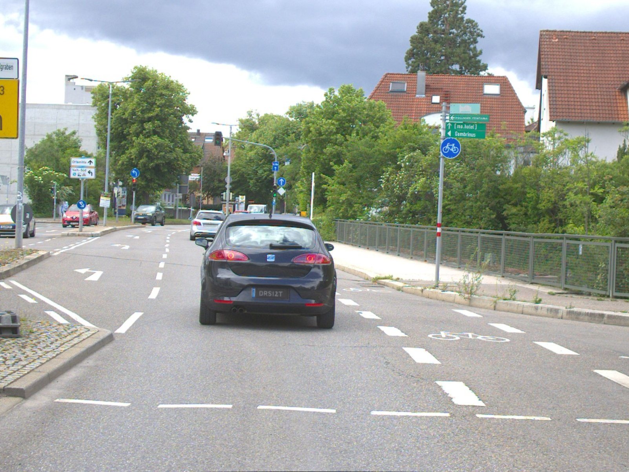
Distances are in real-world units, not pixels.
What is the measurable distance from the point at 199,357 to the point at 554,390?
374cm

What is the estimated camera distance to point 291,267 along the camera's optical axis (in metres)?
16.3

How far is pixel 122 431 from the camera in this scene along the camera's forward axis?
9.03 meters

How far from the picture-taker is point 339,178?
66.0 metres

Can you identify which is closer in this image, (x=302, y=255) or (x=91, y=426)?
(x=91, y=426)

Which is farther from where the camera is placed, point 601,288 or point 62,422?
point 601,288

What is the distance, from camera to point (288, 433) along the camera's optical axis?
29.9ft

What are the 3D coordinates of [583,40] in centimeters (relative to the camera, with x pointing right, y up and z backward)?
(1438, 1035, -7192)

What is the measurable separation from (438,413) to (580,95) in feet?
195

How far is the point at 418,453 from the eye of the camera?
8593mm

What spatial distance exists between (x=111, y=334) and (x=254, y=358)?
188 cm

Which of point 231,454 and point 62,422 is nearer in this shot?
point 231,454

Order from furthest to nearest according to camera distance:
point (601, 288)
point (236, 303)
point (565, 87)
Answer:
1. point (565, 87)
2. point (601, 288)
3. point (236, 303)

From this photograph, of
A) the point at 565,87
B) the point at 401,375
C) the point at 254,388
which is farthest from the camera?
the point at 565,87

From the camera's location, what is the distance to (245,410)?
10.3 metres

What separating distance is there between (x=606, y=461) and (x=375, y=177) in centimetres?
5739

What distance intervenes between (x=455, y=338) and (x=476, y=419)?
6.80m

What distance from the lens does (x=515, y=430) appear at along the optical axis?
962cm

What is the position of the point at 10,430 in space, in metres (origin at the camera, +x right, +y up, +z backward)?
(-2.03, -1.28, -8.96)

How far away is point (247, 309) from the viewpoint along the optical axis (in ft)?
54.6

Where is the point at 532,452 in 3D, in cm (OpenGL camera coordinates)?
(142, -140, -882)

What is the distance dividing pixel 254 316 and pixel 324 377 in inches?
153

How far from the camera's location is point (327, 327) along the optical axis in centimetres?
1616
